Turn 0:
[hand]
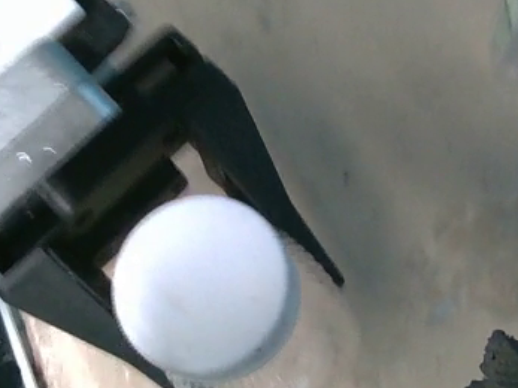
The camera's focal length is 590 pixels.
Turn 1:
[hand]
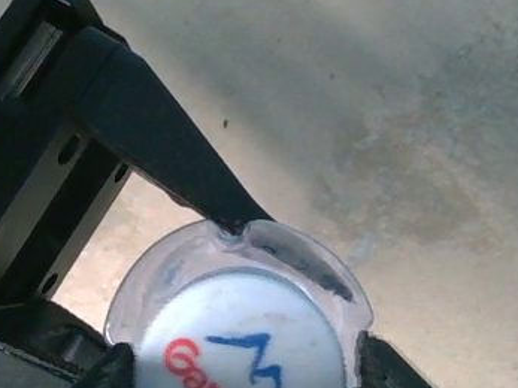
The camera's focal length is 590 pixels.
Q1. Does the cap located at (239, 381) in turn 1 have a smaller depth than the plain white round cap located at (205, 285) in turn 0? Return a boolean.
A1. True

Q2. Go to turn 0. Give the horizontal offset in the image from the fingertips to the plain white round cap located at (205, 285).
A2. 0.9 cm left.

